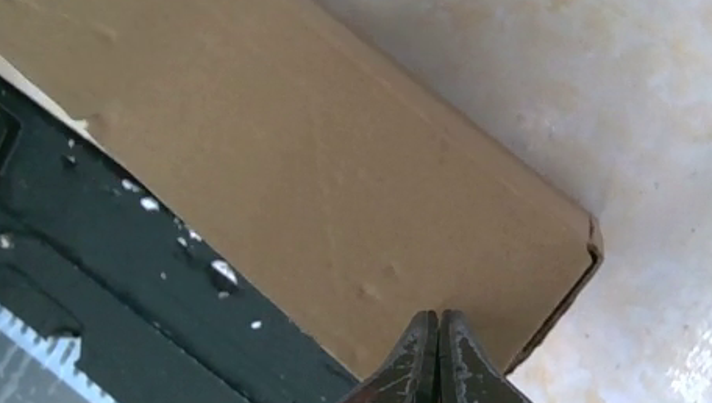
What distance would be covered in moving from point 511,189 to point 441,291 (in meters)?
0.029

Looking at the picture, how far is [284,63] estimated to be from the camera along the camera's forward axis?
6.72 inches

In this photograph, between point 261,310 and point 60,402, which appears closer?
point 261,310

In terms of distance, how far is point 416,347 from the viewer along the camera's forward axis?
11.4cm

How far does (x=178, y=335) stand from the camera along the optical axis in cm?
41.0

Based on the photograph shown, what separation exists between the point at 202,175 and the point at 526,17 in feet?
0.749

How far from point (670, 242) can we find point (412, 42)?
0.550 feet

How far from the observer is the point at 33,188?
1.449 feet

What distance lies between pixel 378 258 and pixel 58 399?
1.152 ft

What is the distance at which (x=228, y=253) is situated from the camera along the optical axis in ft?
0.527

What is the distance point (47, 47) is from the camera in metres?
0.177

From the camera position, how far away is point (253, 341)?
394mm

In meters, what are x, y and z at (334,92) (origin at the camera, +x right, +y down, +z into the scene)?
(-0.004, -0.026, 0.167)

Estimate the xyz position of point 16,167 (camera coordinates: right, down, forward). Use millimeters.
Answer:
(-204, -20, 446)

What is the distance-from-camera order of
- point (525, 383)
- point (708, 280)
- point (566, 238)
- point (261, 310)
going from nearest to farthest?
1. point (566, 238)
2. point (708, 280)
3. point (525, 383)
4. point (261, 310)

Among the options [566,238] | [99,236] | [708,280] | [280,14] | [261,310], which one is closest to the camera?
[566,238]

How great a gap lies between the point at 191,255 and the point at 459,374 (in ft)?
1.064

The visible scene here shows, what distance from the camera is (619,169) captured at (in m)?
0.323

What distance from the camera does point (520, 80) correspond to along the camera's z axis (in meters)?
0.339

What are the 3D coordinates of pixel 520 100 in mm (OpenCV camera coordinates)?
(85, -52, 340)

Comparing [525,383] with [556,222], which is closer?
[556,222]

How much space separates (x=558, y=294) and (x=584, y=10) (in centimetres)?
22.1

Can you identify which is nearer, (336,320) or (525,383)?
(336,320)
